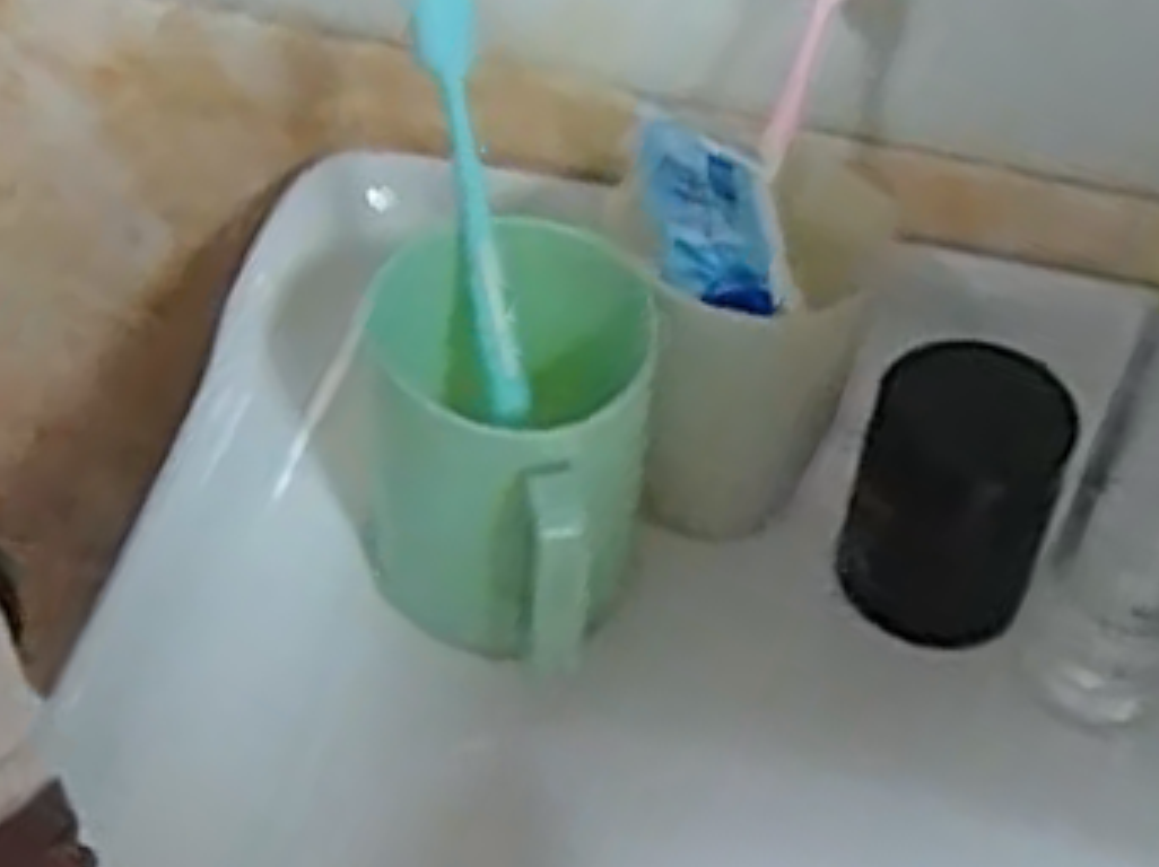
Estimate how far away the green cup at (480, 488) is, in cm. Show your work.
Edge pixels: (524, 215), (477, 656)
Actual size ≈ 12.3 cm
Apparent size = √((524 - 477)² + (656 - 215)²) = 443 px
Focal length ≈ 1980 px
Distance = focal length × actual size / apparent size = 1980 × 12.3 / 443 = 55.0 cm
